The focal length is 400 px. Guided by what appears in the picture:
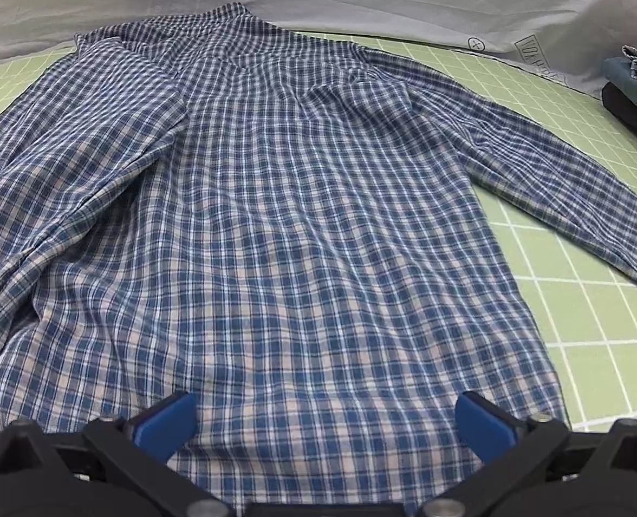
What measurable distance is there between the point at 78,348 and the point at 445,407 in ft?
0.515

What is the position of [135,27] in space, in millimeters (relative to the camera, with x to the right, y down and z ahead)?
(-234, -302, 419)

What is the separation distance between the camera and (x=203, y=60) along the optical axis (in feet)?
1.175

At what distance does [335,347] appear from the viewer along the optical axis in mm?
172

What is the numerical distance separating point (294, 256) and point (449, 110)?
0.828 ft

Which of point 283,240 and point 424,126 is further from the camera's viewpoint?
point 424,126

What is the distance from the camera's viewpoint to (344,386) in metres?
0.161

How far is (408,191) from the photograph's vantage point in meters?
0.255

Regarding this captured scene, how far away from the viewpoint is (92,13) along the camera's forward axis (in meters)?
0.475

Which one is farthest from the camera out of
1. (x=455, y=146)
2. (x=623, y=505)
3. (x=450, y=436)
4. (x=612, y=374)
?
(x=455, y=146)

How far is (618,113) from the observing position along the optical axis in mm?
465

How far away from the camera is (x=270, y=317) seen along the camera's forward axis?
17.8 cm

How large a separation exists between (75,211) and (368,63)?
355mm

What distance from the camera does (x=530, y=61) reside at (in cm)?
53.7

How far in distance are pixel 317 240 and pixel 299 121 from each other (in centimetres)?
12.7

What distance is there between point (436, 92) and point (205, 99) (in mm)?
223

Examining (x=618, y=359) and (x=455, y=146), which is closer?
(x=618, y=359)

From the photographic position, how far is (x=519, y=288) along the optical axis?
8.30 inches

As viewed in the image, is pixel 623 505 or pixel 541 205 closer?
pixel 623 505

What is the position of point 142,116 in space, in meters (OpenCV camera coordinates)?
(-0.113, -0.093, 0.232)

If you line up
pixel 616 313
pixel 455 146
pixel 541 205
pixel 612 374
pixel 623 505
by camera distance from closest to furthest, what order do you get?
pixel 623 505
pixel 612 374
pixel 616 313
pixel 541 205
pixel 455 146

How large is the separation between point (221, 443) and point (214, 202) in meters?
0.139

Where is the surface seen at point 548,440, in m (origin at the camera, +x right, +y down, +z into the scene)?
(0.050, 0.038, 0.070)
